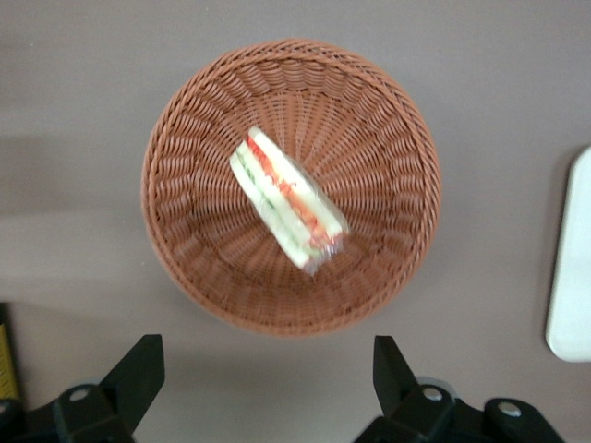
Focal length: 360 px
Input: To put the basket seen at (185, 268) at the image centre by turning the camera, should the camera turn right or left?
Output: left
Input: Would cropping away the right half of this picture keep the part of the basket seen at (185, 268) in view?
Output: yes
